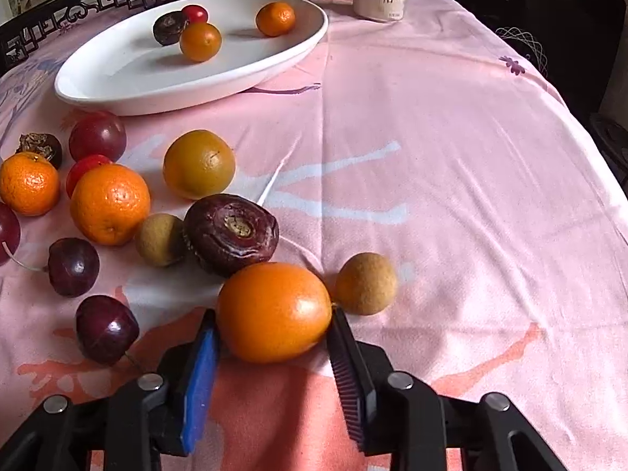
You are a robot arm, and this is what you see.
Q1. Given the yellowish fruit @ (367, 282), is the cherry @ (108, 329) left or right of it in the image? Format: JSON
A1. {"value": "left"}

Q2. Taking the white plate @ (120, 72) as the reference, is the yellowish fruit @ (367, 282) farther or closer from the camera's point of view? Format: JSON
A2. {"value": "closer"}

Q3. In this wrist-camera image, is the cherry closer to the camera than the white plate @ (120, 72) or farther from it? Format: JSON
A3. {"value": "closer"}

Q4. Could you check if the white plate @ (120, 72) is to the left or right of the yellowish fruit @ (367, 282) in this image? Format: JSON
A4. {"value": "left"}

Q5. In the image, to move the yellowish fruit @ (367, 282) to the white plate @ (120, 72), is the direction down or up? Format: JSON
A5. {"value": "up"}

Q6. Up or down in the image: which way must the cherry move to reach the white plate @ (120, 72)? Format: JSON
A6. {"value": "up"}

